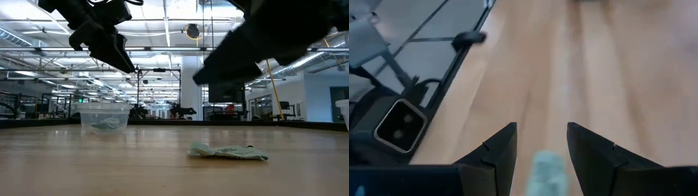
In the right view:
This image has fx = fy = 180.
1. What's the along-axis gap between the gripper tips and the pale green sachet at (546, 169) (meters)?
0.028 m more.
